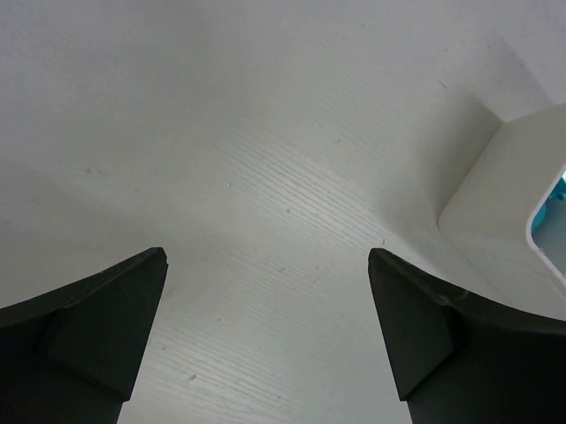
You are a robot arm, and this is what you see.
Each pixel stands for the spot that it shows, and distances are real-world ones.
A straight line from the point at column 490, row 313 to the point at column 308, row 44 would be 23.9 centimeters long.
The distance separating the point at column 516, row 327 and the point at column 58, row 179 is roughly 24.1 centimeters.
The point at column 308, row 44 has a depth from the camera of 25.9 centimeters.
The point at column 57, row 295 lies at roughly 9.1 centimeters from the camera.
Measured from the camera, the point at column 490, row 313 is 7.7 centimeters away.
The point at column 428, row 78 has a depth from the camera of 29.6 centimeters.
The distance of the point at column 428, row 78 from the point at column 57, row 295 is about 30.9 centimeters.
